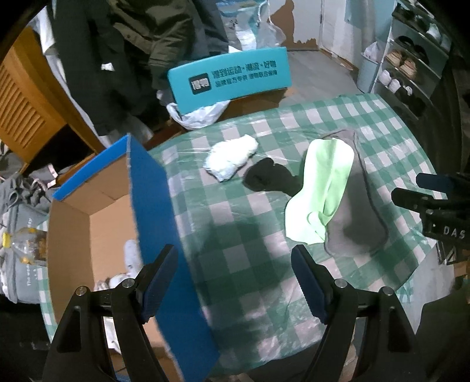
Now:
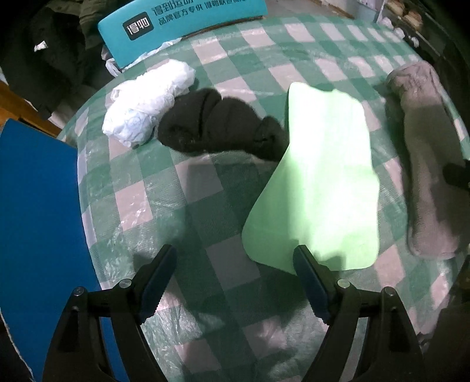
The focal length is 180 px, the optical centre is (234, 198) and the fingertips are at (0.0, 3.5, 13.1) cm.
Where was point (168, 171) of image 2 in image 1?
[243, 198]
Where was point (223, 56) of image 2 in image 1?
[269, 133]
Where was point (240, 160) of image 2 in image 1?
[280, 196]
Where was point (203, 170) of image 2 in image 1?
[261, 199]
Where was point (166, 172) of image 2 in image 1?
[241, 198]
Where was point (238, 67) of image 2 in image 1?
[278, 142]
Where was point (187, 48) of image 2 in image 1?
[247, 122]
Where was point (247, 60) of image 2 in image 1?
[283, 137]
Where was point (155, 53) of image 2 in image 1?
[216, 114]
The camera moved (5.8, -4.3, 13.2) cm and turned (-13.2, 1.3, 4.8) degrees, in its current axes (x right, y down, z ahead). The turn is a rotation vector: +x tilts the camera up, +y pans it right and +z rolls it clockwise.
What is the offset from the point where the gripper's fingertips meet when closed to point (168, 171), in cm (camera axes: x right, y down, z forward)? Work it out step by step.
In image 1: (243, 198)
Lens distortion: small
Without the rotation = (243, 198) rotated by (13.2, -1.3, -4.8) degrees = (237, 155)
Parallax in x = 237 - 168 = 69 px
Pixels from centre = 237 - 234 = 3 px
Depth = (focal length · move right - pixels from centre · move ahead) / parallax = (180 · 5.8 - 3 · 13.2) / 69 = (1044 - 39.6) / 69 = 1004.4 / 69 = 14.6 cm
Right of the camera ≈ -5.5 cm
Down from the camera ≈ -2.3 cm
From the fingertips = (right, down, depth) - fingertips = (-5.5, -2.3, 14.6) - (0.0, 3.5, 13.1) = (-5.5, -5.8, 1.5) cm
Between the fingers? no
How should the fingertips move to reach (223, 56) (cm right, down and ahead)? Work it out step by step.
In image 1: (269, 133)
Lens distortion: too large to triangulate
Depth ≈ 15.1 cm
Right of the camera ≈ -1.2 cm
Down from the camera ≈ -15.4 cm
From the fingertips = (right, down, depth) - fingertips = (-1.2, -15.4, 15.1) - (0.0, 3.5, 13.1) = (-1.2, -18.9, 2.0) cm
Between the fingers? no
